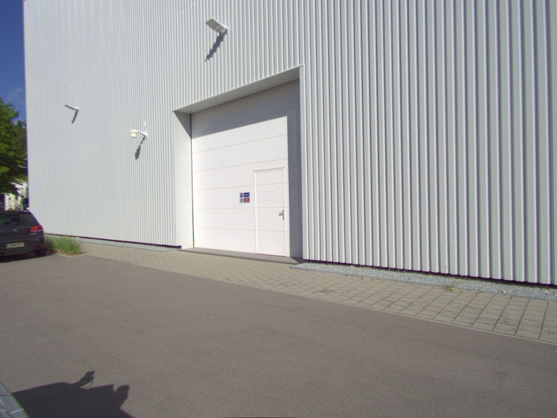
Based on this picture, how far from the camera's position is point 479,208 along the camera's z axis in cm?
561

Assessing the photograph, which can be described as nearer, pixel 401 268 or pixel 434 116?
pixel 434 116

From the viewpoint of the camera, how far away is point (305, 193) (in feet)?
28.0

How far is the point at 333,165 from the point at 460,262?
2.90 meters

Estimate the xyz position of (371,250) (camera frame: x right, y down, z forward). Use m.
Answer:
(1.78, 0.78, 6.77)

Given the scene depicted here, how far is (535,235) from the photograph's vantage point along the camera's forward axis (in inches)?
203

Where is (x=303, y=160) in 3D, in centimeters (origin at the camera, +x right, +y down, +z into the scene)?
(55, -106, 776)

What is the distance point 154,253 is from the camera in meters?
10.7

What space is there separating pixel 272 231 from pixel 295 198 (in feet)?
3.73

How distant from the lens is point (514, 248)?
534 cm

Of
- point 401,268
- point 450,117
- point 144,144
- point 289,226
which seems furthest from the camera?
point 144,144

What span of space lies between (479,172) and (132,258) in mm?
8657

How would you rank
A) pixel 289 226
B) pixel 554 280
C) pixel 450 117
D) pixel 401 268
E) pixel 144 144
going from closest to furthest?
pixel 554 280 < pixel 450 117 < pixel 401 268 < pixel 289 226 < pixel 144 144

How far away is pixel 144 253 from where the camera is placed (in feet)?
35.8

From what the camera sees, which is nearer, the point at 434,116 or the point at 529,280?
the point at 529,280

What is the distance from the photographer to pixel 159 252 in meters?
10.8

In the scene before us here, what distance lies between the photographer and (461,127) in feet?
18.9

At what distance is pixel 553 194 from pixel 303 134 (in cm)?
450

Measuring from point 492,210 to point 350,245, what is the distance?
8.26ft

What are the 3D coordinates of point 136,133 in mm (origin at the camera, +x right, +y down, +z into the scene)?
(-4884, -2515, 11741)

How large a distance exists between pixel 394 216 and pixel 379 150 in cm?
125

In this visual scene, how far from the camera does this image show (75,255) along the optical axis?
34.6 feet
